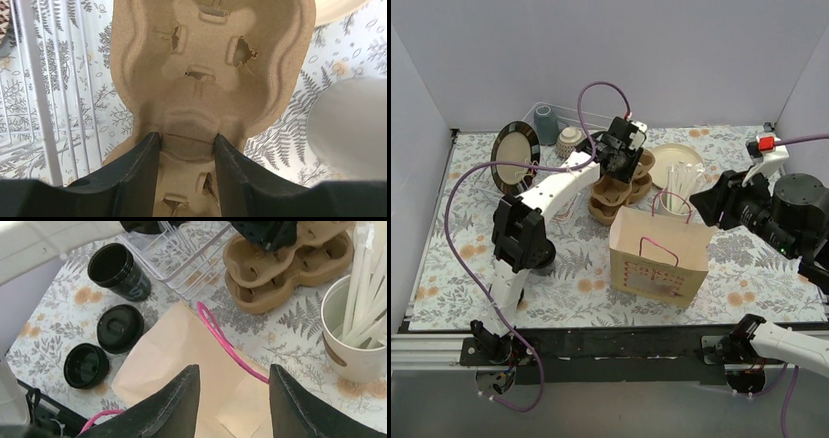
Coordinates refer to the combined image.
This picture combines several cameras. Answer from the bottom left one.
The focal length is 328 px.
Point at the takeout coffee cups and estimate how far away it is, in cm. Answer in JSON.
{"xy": [125, 277], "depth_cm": 60.2}
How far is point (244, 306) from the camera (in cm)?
54.1
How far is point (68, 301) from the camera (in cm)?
75.8
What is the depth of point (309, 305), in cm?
57.6
